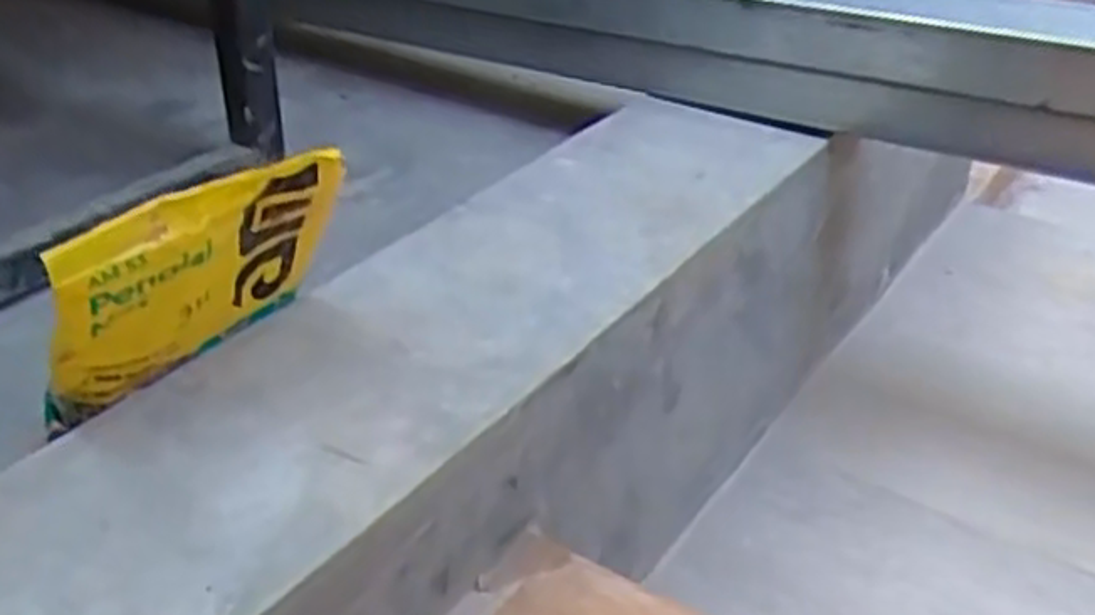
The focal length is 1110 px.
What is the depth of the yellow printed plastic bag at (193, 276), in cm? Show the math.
Opposite edges: (50, 342), (345, 171)
True size ~ 17.2 cm
Size in the image = sqrt((345 - 50)**2 + (342 - 171)**2) = 341 px
Depth = focal length * true size / size in the image = 1110 * 17.2 / 341 = 56.0 cm
